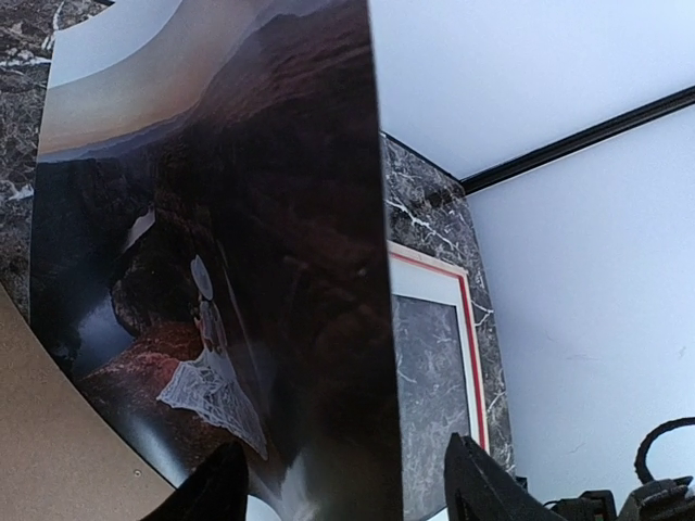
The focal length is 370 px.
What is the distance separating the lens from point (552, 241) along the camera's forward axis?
742 mm

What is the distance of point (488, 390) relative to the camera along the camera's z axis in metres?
0.629

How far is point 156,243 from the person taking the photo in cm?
24.1

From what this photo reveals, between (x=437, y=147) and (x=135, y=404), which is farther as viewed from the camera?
(x=437, y=147)

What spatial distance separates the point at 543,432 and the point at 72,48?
1.006 metres

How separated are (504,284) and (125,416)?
801 millimetres

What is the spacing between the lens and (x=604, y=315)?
2.092 feet

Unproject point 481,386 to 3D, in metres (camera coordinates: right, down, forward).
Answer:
(0.242, 0.211, 0.575)

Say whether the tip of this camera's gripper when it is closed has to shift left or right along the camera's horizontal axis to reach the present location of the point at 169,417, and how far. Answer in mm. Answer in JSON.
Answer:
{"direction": "left", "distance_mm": 118}

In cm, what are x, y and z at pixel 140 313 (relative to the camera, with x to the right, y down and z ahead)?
(-13.4, 3.5, 22.7)

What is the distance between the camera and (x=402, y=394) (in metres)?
0.434

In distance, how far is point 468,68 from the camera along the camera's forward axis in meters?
0.493

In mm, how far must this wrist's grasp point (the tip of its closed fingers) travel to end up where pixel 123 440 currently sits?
191

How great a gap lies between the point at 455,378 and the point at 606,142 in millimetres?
628

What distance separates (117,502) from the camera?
17.9cm

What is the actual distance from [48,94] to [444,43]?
47.1 centimetres

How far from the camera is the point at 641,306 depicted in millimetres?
584

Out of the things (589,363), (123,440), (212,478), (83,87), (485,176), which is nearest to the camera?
(212,478)

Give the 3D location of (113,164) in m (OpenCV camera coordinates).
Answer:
(-0.166, -0.072, 0.234)

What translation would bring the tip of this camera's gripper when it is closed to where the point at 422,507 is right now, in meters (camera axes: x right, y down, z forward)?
(0.107, 0.264, 0.310)

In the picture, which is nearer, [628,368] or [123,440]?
[123,440]

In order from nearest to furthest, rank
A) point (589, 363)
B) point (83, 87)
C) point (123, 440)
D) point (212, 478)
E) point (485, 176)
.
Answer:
1. point (212, 478)
2. point (123, 440)
3. point (83, 87)
4. point (589, 363)
5. point (485, 176)

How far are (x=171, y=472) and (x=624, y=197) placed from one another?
2.915 ft

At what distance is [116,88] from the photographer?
252mm

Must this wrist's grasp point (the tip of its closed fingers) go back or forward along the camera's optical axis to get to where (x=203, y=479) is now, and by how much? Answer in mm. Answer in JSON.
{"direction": "back", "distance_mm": 24}

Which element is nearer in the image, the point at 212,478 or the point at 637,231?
the point at 212,478

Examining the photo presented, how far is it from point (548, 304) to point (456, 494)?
2.606ft
